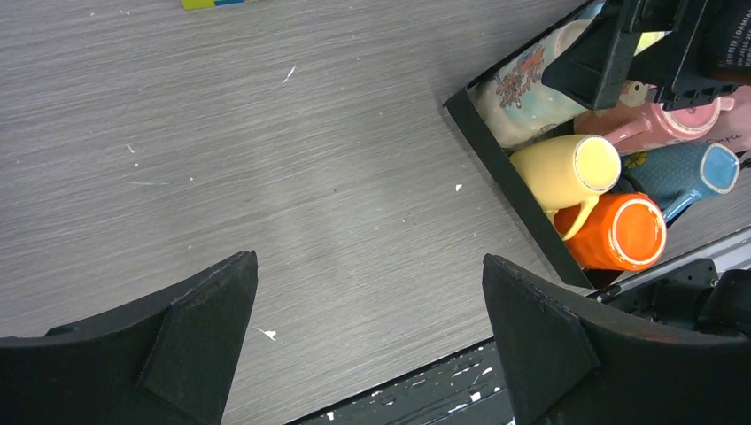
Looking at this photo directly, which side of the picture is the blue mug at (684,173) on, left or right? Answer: right
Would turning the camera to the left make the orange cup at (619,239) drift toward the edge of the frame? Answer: yes
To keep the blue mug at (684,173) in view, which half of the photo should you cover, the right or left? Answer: left
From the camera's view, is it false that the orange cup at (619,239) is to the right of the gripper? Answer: no
